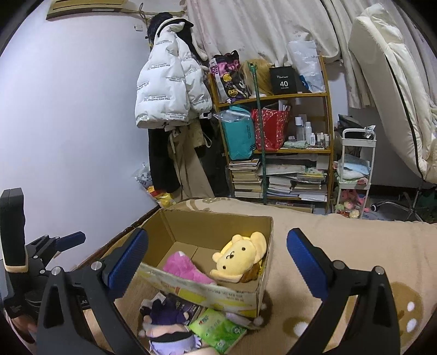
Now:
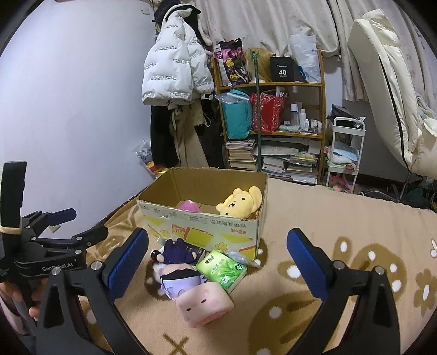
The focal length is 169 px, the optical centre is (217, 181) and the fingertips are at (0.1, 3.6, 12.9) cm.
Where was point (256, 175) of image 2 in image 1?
[259, 220]
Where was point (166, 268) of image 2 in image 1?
[155, 330]
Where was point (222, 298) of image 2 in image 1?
out of view
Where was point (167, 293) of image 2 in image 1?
[157, 353]
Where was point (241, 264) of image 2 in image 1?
[239, 326]
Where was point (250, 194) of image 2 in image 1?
[252, 242]
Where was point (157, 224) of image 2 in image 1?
[146, 276]
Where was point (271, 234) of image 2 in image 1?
[277, 285]
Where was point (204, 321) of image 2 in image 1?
out of view
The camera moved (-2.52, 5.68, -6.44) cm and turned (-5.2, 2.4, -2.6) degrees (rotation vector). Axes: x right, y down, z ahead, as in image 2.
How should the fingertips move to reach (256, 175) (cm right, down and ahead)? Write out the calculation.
Match in image 1: (259, 220)
Lens distortion: small
Corrected for the turn = (259, 220) rotated by (5.2, -2.4, 2.6) degrees = (249, 206)
Shift in y = 206 - 175 = 31 px
Pixels from centre = 206 - 181 = 25 px
Depth = (focal length · move down - pixels from centre · move ahead) / shift = (169 · 5.68 - 25 · (-6.44)) / 31 = (959.92 - (-161)) / 31 = 1120.92 / 31 = 36.2 cm
Right of the camera ≈ 8.5 cm
Down from the camera ≈ -1.2 cm
Offset = (right, down, depth) - fingertips = (8.5, -1.2, 36.2) - (0.1, 3.6, 12.9) = (8.4, -4.8, 23.3) cm
Between the fingers? no
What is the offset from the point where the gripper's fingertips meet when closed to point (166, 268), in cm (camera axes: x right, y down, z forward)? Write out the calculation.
Match in image 1: (155, 330)
Lens distortion: too large to triangulate
Depth by eye ≈ 24.3 cm
Right of the camera ≈ -8.4 cm
Down from the camera ≈ 14.4 cm
Offset = (right, down, depth) - fingertips = (-8.4, 14.4, 24.3) - (0.1, 3.6, 12.9) = (-8.5, 10.8, 11.4) cm
Between the fingers? no
